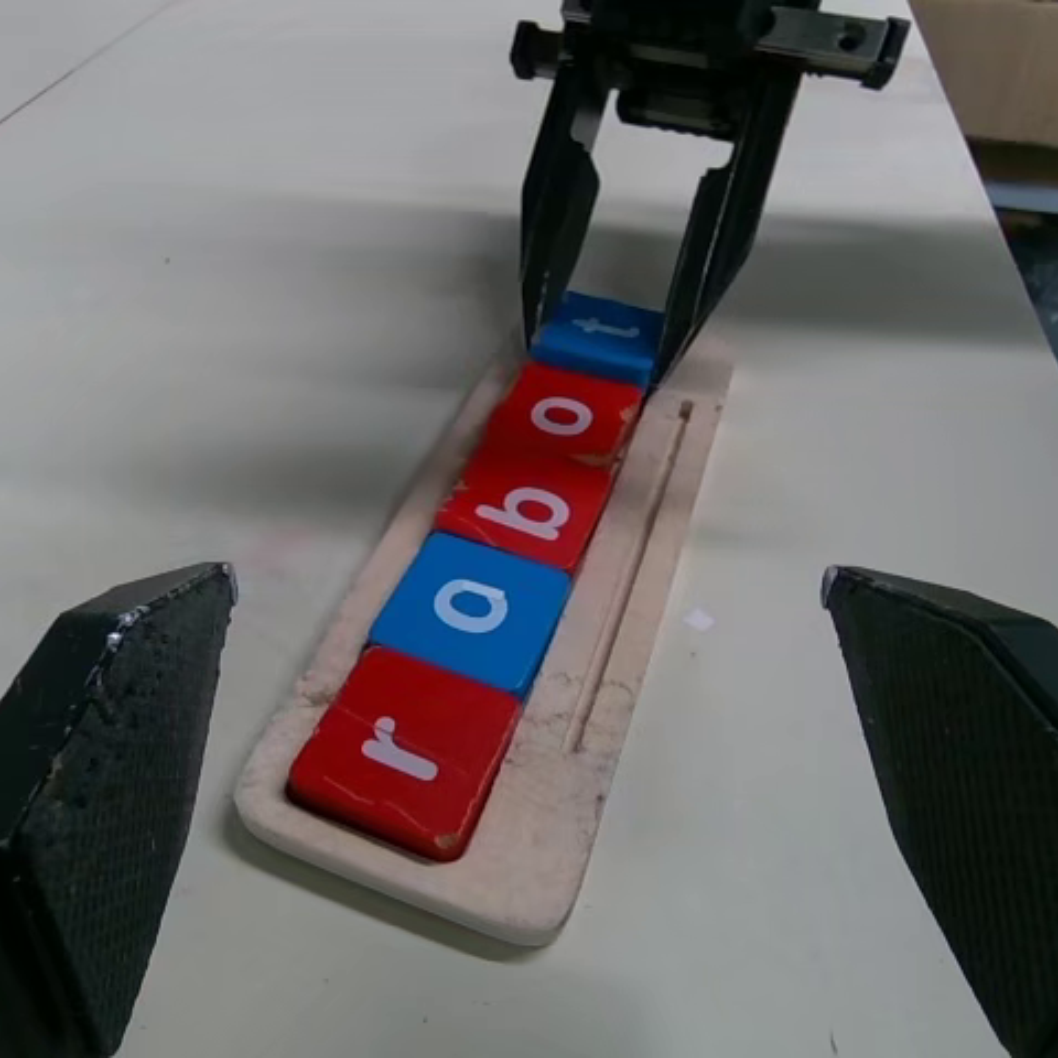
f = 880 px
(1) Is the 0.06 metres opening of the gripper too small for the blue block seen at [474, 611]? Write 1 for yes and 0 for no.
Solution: 0
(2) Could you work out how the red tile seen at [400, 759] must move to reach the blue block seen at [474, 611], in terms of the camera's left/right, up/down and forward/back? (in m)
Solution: 0.013 metres right, then 0.023 metres up, then 0.023 metres forward
